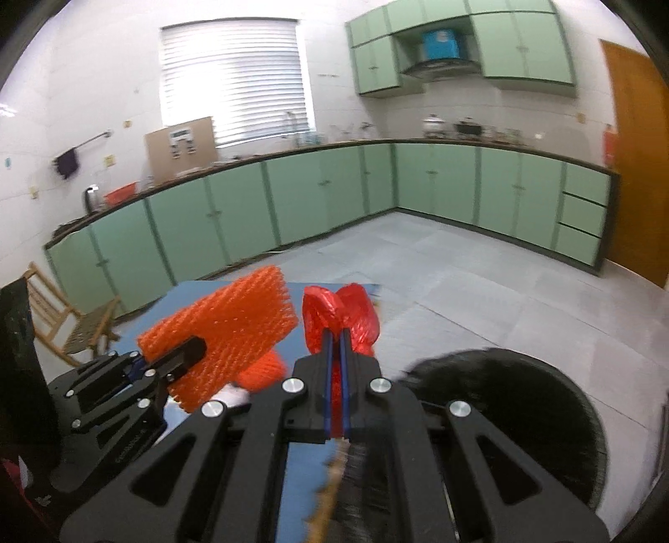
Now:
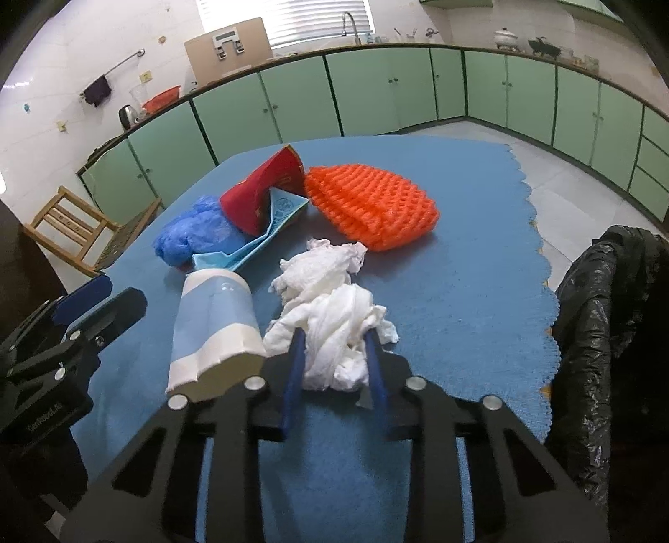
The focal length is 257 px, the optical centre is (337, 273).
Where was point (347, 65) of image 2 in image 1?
[284, 170]
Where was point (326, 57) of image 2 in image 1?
[265, 162]
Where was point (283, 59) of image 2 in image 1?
[226, 165]
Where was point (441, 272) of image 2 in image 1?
hidden
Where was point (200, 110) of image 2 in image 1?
[153, 209]
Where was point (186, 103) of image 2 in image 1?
[141, 201]
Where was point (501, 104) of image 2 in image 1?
[427, 192]
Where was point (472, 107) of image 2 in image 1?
[401, 198]
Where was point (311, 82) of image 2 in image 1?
[251, 187]
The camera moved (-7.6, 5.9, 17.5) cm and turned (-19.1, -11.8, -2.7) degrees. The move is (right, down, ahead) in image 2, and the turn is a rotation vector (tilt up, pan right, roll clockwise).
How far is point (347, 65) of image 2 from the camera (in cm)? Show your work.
In image 1: (284, 170)
Lens distortion: too large to triangulate
Depth ≈ 126.4 cm
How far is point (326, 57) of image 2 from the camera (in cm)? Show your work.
In image 1: (265, 162)
Lens distortion: too large to triangulate
Depth ≈ 118.1 cm
